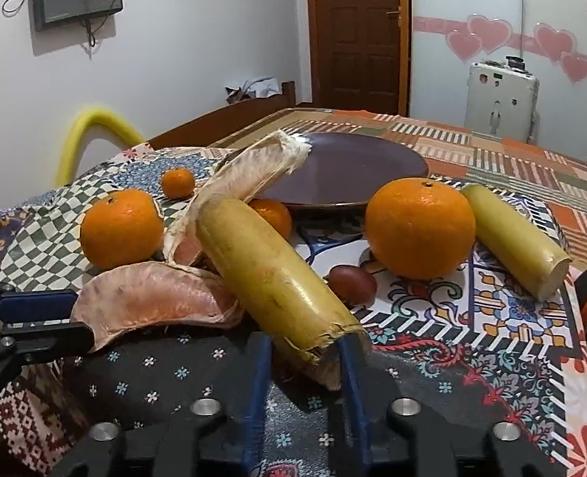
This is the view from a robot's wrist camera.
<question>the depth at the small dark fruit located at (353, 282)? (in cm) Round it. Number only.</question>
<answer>17</answer>
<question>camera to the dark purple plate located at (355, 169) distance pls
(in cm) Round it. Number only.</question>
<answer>31</answer>
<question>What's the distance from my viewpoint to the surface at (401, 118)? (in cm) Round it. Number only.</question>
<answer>124</answer>
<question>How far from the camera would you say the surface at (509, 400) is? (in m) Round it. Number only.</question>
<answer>0.12</answer>
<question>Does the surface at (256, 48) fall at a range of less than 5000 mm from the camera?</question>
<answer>Yes.</answer>
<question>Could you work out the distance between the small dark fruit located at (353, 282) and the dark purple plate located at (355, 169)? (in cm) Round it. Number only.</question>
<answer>17</answer>
